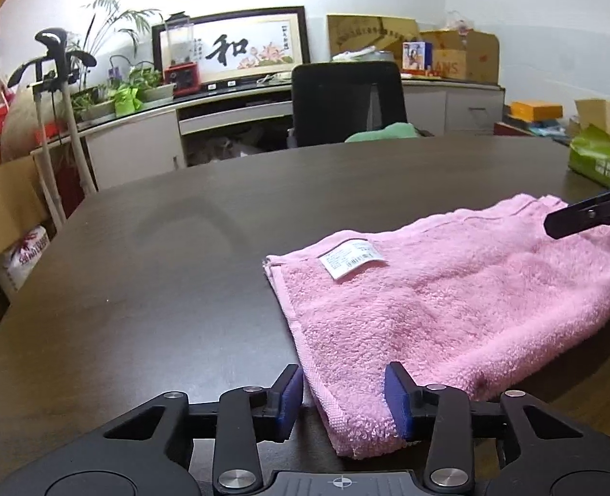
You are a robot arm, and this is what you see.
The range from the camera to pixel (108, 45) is 152.6cm.
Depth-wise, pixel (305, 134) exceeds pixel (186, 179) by 84.0cm.
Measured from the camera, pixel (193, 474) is 12.9cm away.
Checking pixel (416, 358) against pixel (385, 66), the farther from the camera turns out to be pixel (385, 66).
